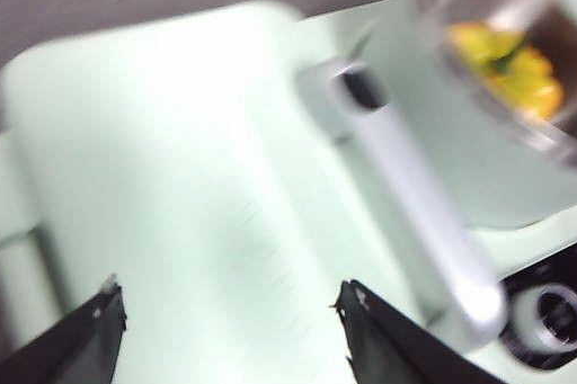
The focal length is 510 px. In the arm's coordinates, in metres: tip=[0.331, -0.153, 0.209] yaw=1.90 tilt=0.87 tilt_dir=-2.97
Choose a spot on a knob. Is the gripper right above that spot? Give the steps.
Knob: pixel (548, 319)
Spot straight below the gripper: (197, 360)
Error right in the picture ≈ 0.178 m
Error up in the picture ≈ 0.027 m
Picture right, in the arm's axes = (cos(yaw), sin(yaw)) = (cos(1.90), sin(1.90)) = (-0.323, 0.946)
Picture up, in the arm's axes = (-sin(yaw), cos(yaw)) = (-0.946, -0.323)
Move = error right * picture right + error up * picture up = 0.178 * (-0.323, 0.946) + 0.027 * (-0.946, -0.323) = (-0.083, 0.160) m
Target = tip + move = (0.331, -0.153) + (-0.083, 0.160) = (0.248, 0.007) m
Length of the move = sqrt((-0.083)^2 + 0.160^2) = 0.180 m
Lined up (within 0.02 m)? 0.180 >= 0.02, so no
